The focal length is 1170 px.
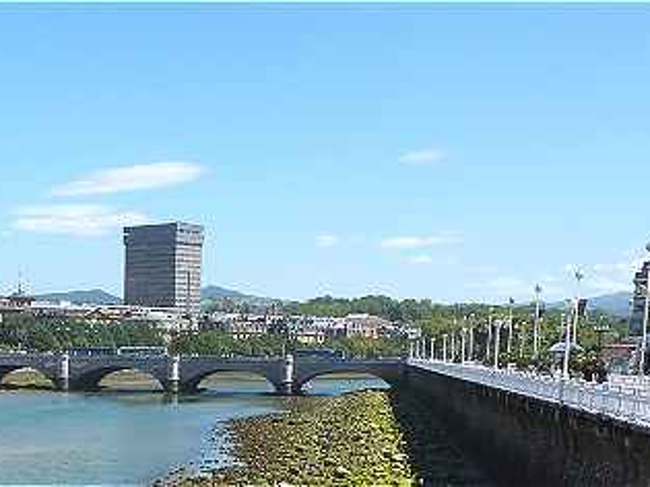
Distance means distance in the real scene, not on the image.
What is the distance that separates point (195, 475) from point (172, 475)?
1386mm

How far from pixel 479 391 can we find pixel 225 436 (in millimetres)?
16733

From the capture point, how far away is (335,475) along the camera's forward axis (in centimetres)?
4575

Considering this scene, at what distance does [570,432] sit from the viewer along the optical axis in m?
36.7

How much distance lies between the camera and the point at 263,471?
47.6 meters

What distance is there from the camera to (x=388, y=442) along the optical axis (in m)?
62.1

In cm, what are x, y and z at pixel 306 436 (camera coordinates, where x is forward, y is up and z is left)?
(6504, -1063, 110)

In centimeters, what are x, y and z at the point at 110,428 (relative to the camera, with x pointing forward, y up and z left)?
(7620, -1228, 1417)

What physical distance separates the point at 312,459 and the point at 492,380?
10149 mm

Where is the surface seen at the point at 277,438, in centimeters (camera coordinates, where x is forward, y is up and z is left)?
(6445, -1070, 266)

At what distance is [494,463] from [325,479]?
9.46 metres

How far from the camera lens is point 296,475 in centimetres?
4602

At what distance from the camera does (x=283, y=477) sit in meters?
45.7

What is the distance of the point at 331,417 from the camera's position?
8109 centimetres

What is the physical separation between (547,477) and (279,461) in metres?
15.6

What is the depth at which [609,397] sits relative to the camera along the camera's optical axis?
110 ft

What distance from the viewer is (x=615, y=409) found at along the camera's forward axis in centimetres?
3218

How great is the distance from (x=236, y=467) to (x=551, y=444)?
16.0m
